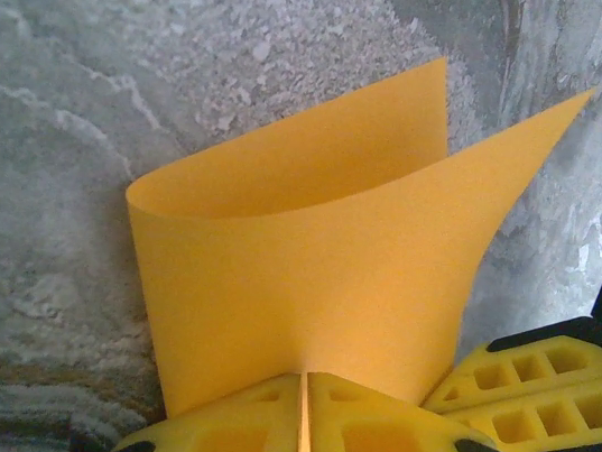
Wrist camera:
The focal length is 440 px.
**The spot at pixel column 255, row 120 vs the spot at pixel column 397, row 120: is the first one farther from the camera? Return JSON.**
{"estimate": false}

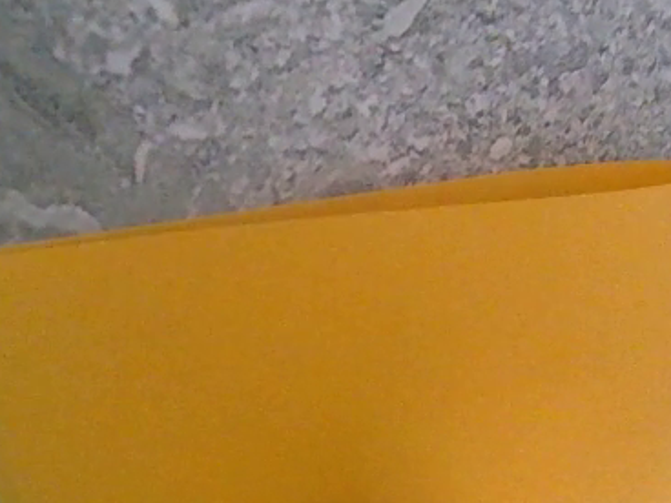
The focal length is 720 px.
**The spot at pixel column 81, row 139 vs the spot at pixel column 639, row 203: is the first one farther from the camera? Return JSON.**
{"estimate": false}

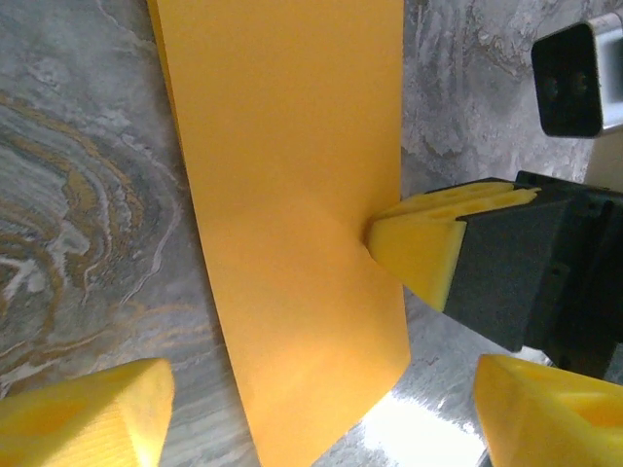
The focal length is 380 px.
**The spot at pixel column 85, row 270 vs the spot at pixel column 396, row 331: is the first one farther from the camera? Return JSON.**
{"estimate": false}

